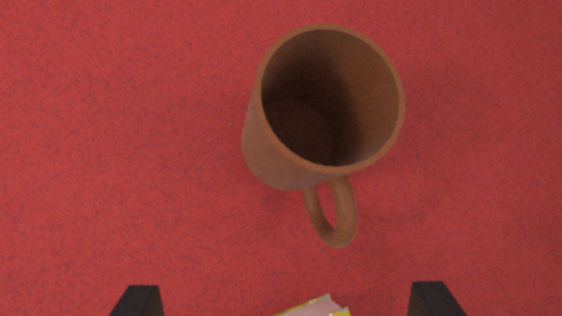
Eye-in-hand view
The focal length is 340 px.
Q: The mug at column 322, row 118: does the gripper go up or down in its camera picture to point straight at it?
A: Shift up.
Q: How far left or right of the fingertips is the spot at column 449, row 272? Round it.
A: Something like 5 inches to the right.
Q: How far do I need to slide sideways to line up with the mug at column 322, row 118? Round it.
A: Roughly 1 inch to the right.
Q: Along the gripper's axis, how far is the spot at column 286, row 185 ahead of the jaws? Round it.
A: 4 inches more.
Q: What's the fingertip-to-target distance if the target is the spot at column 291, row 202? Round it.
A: 5 inches, roughly.
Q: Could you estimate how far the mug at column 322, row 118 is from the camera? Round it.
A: It's about 10 inches away.
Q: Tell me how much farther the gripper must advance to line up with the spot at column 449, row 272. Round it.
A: Roughly 4 inches.
